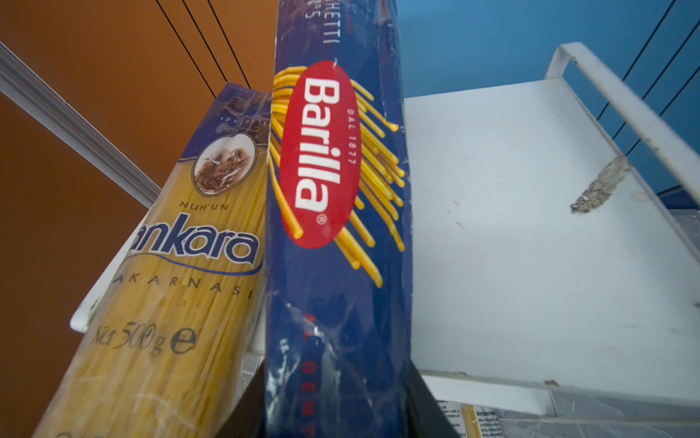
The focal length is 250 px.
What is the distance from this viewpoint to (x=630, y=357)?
0.093 m

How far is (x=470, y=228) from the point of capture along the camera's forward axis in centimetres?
13.5

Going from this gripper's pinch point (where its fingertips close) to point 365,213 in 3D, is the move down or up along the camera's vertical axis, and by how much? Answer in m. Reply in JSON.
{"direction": "up", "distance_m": 0.051}

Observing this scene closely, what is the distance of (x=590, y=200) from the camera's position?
13.1 centimetres

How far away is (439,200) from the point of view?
149mm

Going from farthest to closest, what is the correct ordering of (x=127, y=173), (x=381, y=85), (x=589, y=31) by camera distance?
(x=127, y=173) > (x=589, y=31) > (x=381, y=85)

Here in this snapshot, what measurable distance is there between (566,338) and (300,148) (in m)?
0.126

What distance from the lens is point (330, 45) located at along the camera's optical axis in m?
0.098

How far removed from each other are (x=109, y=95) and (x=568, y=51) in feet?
2.167

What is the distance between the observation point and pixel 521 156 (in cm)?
15.7

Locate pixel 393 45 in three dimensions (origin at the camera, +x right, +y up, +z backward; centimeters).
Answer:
(2.2, 6.7, -10.4)

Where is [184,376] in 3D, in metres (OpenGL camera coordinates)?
(-0.063, -0.060, -0.097)

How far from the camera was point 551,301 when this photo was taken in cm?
10.8

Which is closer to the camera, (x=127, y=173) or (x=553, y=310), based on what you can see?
(x=553, y=310)

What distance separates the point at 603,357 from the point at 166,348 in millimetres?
174

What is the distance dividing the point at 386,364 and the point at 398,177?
5.1cm

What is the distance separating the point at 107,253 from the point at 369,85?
2.462 ft

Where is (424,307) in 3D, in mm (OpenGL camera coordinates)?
(39, -42, -117)

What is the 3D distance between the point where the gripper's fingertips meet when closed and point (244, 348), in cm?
5.2

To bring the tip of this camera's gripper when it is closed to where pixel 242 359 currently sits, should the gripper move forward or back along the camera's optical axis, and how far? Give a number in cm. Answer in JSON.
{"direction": "forward", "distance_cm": 2.0}

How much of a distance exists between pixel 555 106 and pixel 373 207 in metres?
0.191

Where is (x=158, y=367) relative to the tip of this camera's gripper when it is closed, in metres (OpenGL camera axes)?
(-0.074, -0.006, -0.002)

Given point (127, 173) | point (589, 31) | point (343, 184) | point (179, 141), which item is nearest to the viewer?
point (343, 184)

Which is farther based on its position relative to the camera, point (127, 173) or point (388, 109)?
point (127, 173)

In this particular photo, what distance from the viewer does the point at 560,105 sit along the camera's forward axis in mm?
176

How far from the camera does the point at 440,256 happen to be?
0.426 feet
